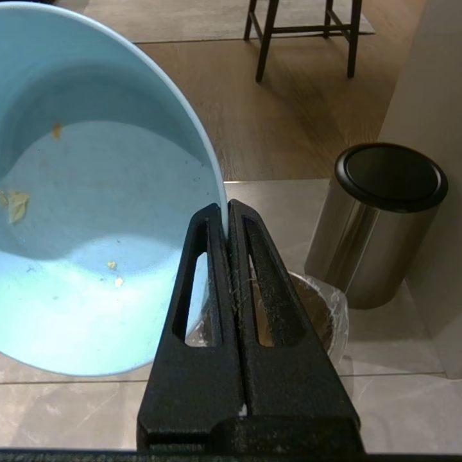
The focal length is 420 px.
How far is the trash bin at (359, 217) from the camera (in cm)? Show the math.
Real size ~ 19.9 cm
Edges: (326, 201), (418, 247)
Size in the image = sqrt((418 - 326)**2 + (247 - 201)**2) = 103 px
Distance from the camera = focal length * real size / size in the image = 420 * 19.9 / 103 = 81.1 cm
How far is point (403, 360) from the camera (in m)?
0.863
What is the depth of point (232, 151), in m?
1.416
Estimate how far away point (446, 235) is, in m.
0.823
